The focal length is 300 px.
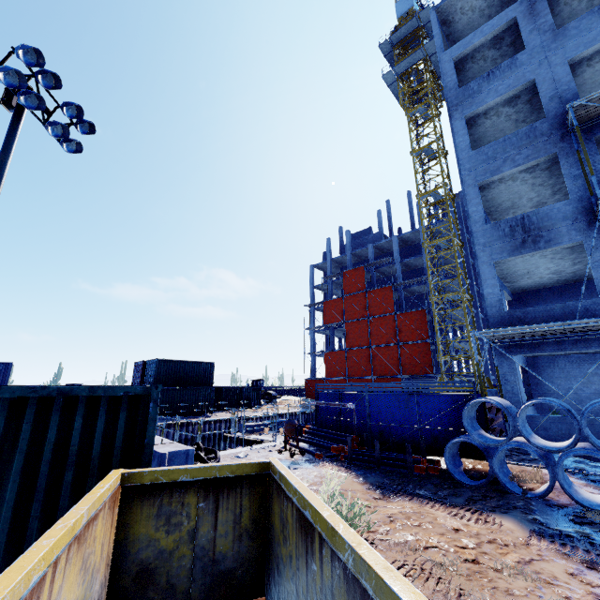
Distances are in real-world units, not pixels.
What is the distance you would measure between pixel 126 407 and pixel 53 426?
0.81 metres

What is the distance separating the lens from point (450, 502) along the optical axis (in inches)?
285

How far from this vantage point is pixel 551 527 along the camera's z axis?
588cm

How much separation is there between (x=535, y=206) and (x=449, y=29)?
12636 millimetres

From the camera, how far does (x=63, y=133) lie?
9.68 m

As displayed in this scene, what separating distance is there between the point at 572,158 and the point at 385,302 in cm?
2922

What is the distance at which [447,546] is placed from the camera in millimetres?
5145

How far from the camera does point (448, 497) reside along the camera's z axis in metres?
7.62

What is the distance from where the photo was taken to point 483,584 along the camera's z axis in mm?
4172

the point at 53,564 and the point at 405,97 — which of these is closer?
the point at 53,564

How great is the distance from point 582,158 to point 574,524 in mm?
12690

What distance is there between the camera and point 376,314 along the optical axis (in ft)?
135

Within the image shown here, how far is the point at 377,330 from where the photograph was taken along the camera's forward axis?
40469mm

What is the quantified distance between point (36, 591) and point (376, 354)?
40.3m

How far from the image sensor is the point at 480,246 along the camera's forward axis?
13.5 m

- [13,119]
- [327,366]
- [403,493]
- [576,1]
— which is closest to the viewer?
[403,493]

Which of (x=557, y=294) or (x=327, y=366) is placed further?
(x=327, y=366)

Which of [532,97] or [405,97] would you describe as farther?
[405,97]

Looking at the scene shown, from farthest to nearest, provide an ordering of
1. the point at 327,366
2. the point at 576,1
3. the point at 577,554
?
the point at 327,366, the point at 576,1, the point at 577,554

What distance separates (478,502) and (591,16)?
62.4 ft

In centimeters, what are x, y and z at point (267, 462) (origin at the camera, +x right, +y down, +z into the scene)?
(-40, 204, 376)

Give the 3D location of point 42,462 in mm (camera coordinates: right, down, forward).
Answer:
(-3141, 1986, 3662)

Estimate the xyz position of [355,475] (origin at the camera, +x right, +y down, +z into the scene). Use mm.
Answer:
(1681, 5296, 9039)
